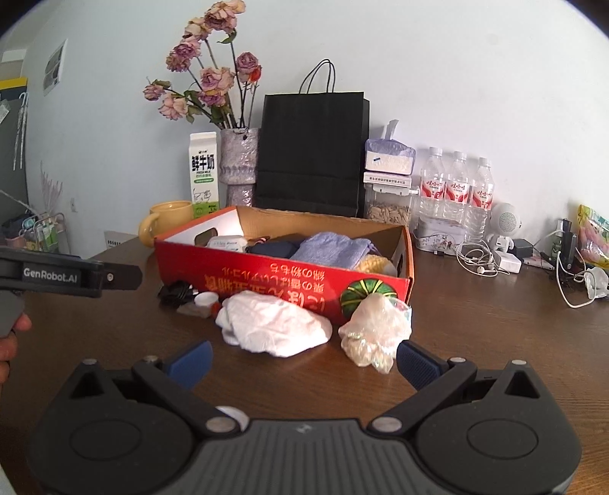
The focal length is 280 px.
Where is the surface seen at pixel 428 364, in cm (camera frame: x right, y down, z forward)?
(4.7, 3.4, 9.7)

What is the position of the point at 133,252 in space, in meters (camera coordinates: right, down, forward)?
(-0.343, -0.045, 0.491)

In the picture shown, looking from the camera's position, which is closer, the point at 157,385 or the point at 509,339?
the point at 157,385

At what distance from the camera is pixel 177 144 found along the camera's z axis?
0.830m

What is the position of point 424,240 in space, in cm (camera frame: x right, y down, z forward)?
(24.9, -7.1, 55.2)

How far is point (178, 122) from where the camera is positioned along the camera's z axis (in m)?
0.797

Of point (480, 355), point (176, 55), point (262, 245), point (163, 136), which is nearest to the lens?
point (480, 355)

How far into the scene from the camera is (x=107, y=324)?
27.9 cm

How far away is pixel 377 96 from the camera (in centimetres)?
58.2

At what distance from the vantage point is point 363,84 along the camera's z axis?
0.579 m

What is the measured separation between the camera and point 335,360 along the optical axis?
25.9cm

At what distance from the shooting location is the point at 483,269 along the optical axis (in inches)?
18.15

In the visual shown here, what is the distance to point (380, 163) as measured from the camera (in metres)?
0.530

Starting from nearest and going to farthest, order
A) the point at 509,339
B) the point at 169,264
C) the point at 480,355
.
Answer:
the point at 480,355 → the point at 509,339 → the point at 169,264

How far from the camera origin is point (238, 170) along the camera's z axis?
663mm

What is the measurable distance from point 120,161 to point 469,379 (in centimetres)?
132.9

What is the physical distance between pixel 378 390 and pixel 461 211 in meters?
0.532

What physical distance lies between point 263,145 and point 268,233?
25.3cm

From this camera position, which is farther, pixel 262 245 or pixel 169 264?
pixel 262 245

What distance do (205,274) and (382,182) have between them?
0.384 metres

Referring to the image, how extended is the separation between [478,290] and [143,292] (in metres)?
0.516

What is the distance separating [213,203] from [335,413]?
0.624 meters
